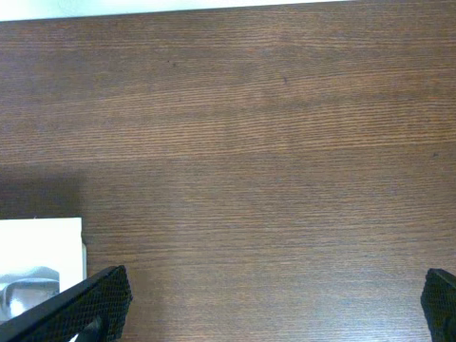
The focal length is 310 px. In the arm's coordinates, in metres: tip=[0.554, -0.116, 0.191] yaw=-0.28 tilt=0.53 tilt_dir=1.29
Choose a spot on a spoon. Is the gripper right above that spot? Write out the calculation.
Spoon: at (27, 293)
Spot straight below the gripper: (274, 227)
Error right in the image ≈ -0.228 m
Error up in the image ≈ -0.060 m
Image right, in the arm's axes = (cos(yaw), sin(yaw)) = (cos(-0.28), sin(-0.28)) = (0.961, -0.276)
Image up, in the arm's axes = (-sin(yaw), cos(yaw)) = (0.276, 0.961)
Move = error right × image right + error up × image up = -0.228 × (0.961, -0.276) + (-0.060) × (0.276, 0.961) = (-0.236, 0.005) m
Goal = tip + move = (0.554, -0.116) + (-0.236, 0.005) = (0.318, -0.111) m
Length of the move = √((-0.236)² + 0.005²) = 0.236 m
Lined up (within 0.02 m)? 0.236 ≥ 0.02, so no
